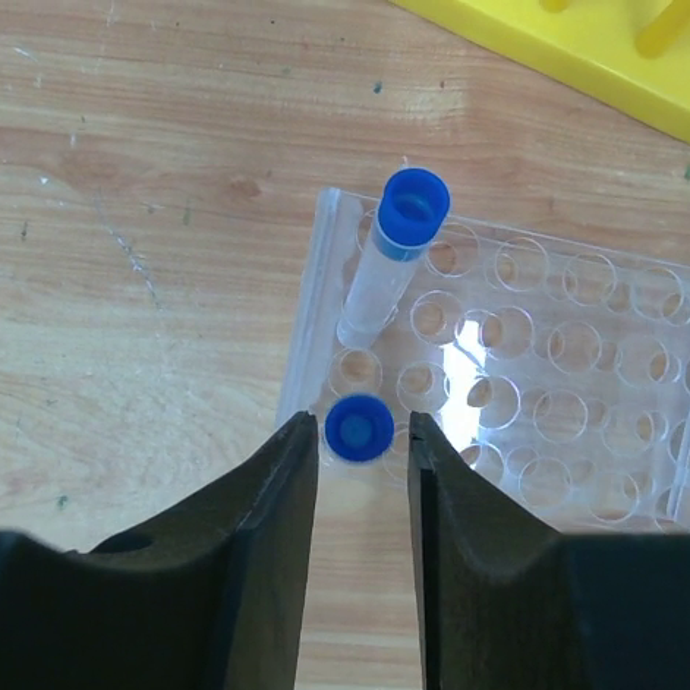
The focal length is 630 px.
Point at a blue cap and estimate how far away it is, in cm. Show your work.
Position in the image: (413, 208)
Endpoints: (381, 200), (439, 229)
Apparent span = sqrt((439 - 381)^2 + (229 - 200)^2) = 65 px
True span ≈ 1.2 cm
Depth = focal length * true span / apparent span = 630 * 1.2 / 65 = 11.6 cm
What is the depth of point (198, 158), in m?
0.198
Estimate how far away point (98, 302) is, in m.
0.199
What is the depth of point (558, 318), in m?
0.202
